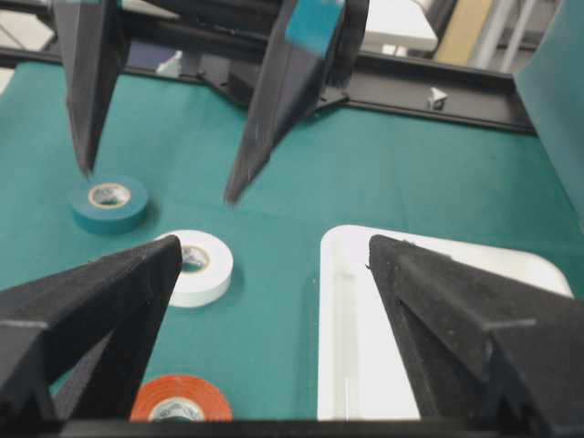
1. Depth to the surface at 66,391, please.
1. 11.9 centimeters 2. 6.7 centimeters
1. 11.9 centimeters
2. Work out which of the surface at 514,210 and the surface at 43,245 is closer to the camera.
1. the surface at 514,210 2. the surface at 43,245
2. the surface at 43,245
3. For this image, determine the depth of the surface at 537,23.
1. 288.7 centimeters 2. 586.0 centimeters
1. 288.7 centimeters
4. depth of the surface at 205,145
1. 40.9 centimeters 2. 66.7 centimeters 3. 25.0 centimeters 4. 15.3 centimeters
2. 66.7 centimeters
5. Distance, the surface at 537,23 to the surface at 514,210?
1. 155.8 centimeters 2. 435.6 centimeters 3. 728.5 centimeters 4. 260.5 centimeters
4. 260.5 centimeters
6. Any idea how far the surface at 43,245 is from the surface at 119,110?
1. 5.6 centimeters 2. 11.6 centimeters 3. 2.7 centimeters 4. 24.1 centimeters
4. 24.1 centimeters
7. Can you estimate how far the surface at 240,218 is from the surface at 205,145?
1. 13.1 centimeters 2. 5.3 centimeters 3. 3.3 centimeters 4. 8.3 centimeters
1. 13.1 centimeters
